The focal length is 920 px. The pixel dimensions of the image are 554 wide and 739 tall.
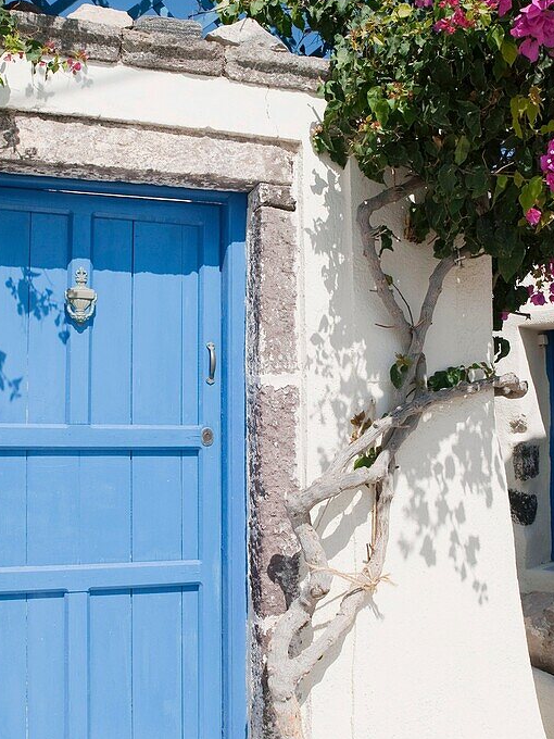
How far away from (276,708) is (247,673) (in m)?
0.23

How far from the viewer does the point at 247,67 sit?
280cm

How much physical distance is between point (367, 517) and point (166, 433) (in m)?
0.67

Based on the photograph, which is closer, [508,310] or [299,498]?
[299,498]

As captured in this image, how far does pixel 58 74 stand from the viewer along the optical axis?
8.46ft

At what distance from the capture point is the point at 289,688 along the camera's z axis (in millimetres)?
2576

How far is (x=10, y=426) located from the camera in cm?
261

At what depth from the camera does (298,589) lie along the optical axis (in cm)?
276

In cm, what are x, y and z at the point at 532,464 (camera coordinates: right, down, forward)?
(179, 66, 646)

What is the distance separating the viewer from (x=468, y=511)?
2.96 m

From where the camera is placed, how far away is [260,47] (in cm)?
282

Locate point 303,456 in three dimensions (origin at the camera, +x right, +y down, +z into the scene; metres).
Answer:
(0.08, 0.26, 2.79)

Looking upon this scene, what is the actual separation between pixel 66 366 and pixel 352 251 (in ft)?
3.11

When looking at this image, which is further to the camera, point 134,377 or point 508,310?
point 508,310

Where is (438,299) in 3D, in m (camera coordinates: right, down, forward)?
(0.52, -0.23, 2.98)

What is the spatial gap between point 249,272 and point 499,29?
990 mm

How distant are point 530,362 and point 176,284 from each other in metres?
4.28

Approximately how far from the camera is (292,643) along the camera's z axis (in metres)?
2.69

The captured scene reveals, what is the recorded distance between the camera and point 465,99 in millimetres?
2611

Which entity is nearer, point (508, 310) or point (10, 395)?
point (10, 395)

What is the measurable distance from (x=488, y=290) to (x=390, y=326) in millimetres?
409
